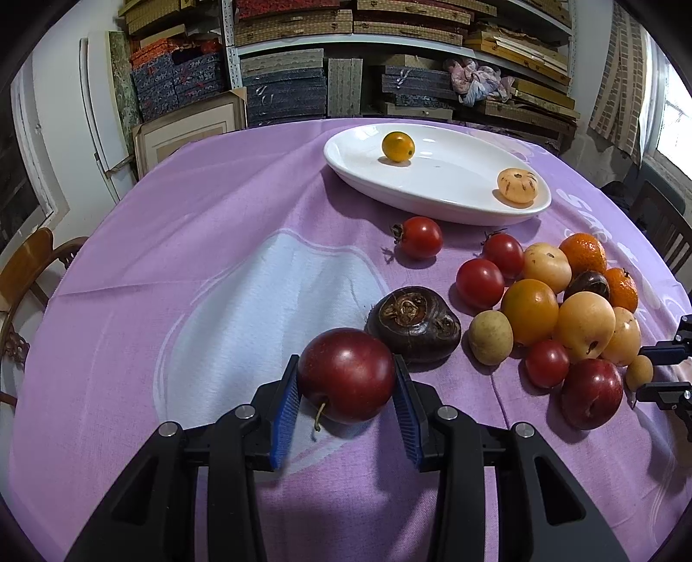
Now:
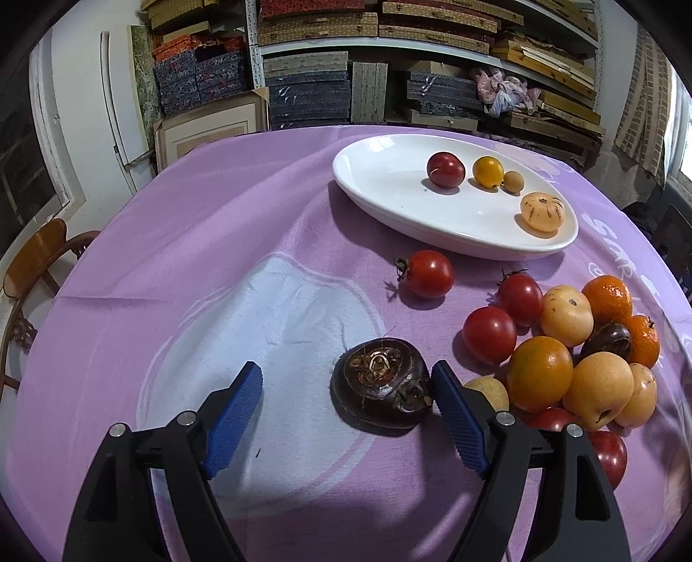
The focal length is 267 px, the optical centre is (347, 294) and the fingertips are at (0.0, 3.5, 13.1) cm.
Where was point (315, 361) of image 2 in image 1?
[331, 316]
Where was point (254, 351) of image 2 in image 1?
[274, 318]
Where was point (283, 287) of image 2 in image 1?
[293, 260]
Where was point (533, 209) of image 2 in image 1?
[509, 184]
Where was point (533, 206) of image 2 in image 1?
[508, 181]
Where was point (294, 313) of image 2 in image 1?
[306, 282]
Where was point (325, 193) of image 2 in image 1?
[319, 177]
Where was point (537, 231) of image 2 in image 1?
[513, 202]
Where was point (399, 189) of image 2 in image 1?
[388, 169]
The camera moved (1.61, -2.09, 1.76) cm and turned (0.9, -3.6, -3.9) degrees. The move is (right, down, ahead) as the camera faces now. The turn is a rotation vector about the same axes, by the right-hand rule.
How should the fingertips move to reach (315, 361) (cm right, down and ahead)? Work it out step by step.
In image 1: (331, 316)
Lens distortion: too large to triangulate
Depth ≈ 14.0 cm
Right of the camera = (x − centre x) × depth ÷ focal length = (315 − 347) × 14.0 ÷ 267 = -1.7 cm
Down from the camera = (y − centre y) × depth ÷ focal length = (361 − 294) × 14.0 ÷ 267 = 3.5 cm
Offset = (right, down, depth) − fingertips = (-1.7, 3.5, 14.0) − (0.0, 3.5, 13.1) = (-1.7, 0.0, 0.9) cm
Would closing now pinch that exact spot? maybe
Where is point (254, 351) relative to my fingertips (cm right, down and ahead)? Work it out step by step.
In image 1: (274, 318)
Lens distortion: small
Without the rotation = (274, 318) rotated by (-0.9, 3.6, 3.9) degrees = (290, 317)
Shift in x = 290 − 254 = 36 px
Pixels from centre = 290 − 347 = -57 px
Depth = (focal length × move right − pixels from centre × move ahead) ÷ shift = (267 × 1.61 − (-57) × 1.76) ÷ 36 = (429.87 − (-100.32)) ÷ 36 = 530.19 ÷ 36 = 14.7 cm
Right of the camera ≈ -5.4 cm
Down from the camera ≈ 3.3 cm
Offset = (right, down, depth) − fingertips = (-5.4, 3.3, 14.7) − (0.0, 3.5, 13.1) = (-5.4, -0.2, 1.6) cm
Would closing now pinch that exact spot? no
